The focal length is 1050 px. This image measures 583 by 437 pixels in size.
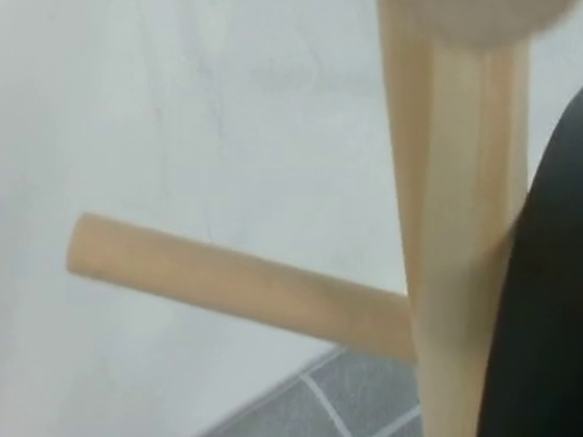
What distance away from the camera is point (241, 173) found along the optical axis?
1.118 feet

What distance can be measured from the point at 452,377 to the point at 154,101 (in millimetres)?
166

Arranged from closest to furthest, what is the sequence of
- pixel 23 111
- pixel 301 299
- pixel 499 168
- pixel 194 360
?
pixel 499 168 < pixel 301 299 < pixel 23 111 < pixel 194 360

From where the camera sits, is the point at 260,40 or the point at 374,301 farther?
the point at 260,40

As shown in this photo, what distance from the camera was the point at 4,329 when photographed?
328 millimetres

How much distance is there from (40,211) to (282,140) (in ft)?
0.265

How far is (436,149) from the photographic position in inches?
5.40

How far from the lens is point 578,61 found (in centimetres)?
39.6

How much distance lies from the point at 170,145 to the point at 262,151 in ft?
0.109

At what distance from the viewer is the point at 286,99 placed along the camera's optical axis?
33.5 centimetres

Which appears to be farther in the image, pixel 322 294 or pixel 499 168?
pixel 322 294

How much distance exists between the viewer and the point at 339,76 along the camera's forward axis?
342mm

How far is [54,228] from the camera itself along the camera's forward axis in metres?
0.317

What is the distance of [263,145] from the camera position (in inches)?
13.39

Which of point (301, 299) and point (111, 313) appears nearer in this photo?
point (301, 299)

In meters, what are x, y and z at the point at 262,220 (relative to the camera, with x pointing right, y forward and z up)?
(-0.010, 0.355, -0.001)

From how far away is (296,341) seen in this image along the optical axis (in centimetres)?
39.9

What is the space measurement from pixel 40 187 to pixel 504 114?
7.88 inches

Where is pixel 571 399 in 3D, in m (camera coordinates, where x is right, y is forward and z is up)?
(0.036, 0.134, -0.023)

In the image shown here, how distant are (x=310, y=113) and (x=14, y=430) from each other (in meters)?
0.144

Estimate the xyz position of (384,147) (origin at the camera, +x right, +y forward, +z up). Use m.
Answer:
(0.033, 0.367, 0.025)

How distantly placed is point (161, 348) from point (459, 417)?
0.199 m

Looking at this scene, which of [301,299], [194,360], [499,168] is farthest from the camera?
[194,360]
